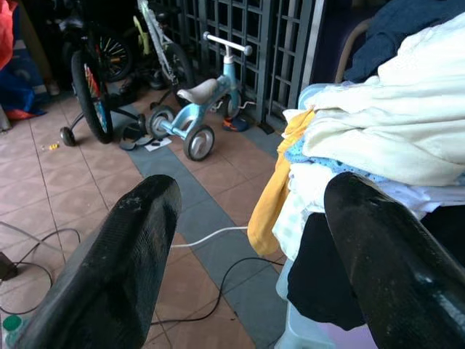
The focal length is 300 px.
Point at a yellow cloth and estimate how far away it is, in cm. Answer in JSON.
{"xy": [271, 195], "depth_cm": 45.7}
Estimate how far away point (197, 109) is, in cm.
136.4
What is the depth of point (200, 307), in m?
0.891
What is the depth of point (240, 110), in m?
1.621
